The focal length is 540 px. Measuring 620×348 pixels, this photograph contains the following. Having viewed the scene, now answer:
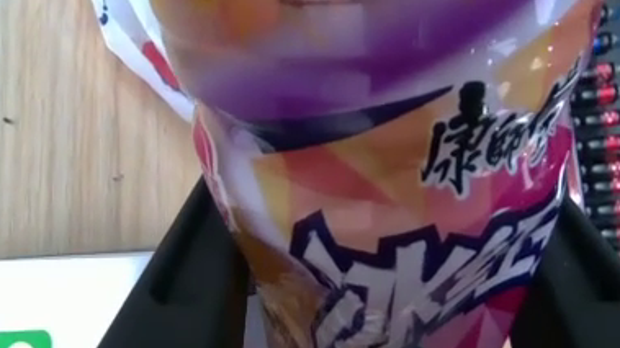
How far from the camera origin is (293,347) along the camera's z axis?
9.1 cm

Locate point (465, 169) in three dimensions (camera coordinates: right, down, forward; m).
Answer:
(0.019, -0.001, 0.066)

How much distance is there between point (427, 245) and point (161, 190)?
18.2cm

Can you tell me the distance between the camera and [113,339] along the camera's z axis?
0.250ft

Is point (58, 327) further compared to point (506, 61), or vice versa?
point (58, 327)

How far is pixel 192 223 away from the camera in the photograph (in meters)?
0.097

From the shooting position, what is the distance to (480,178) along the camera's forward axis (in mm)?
67

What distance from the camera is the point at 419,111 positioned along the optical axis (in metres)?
0.061

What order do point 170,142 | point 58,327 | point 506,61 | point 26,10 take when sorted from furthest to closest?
point 170,142
point 26,10
point 58,327
point 506,61

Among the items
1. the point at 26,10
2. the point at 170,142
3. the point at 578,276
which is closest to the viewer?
the point at 578,276

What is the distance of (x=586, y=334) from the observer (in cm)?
7.3

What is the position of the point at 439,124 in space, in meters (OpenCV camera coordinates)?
(0.015, -0.006, 0.062)

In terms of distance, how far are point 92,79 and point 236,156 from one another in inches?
6.15

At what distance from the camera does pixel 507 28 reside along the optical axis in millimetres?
57

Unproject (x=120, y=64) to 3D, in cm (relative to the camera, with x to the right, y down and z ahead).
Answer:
(-7.7, -4.4, 21.9)

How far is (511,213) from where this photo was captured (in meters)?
0.072

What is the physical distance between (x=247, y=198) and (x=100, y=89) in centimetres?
15.6

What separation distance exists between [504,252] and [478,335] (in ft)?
0.059

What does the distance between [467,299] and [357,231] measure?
0.073 feet

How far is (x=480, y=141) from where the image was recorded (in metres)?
0.064

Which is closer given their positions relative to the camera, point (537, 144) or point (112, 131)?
point (537, 144)

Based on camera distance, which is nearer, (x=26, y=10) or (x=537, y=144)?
(x=537, y=144)

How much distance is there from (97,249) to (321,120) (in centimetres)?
15.8
